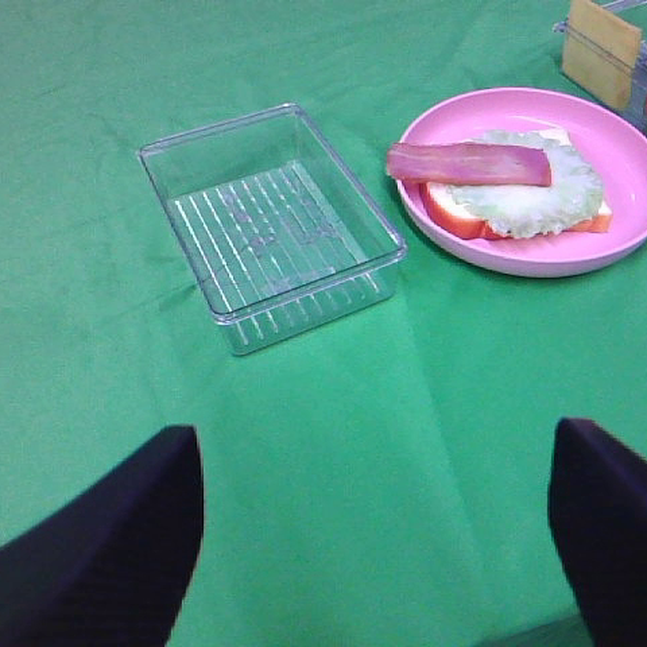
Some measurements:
If this photo were placed immediately to the left of another photo, would the pink bacon strip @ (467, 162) be closer to the join than to this photo's outer edge?
yes

Of two statements, 'the pink bacon strip is left of the centre' and 'the pink bacon strip is right of the centre', which is true, the first or the second?
the second

Hit the plate @ (628, 162) sideways toward the farthest side edge of the frame. Which way is that, left or right?
left

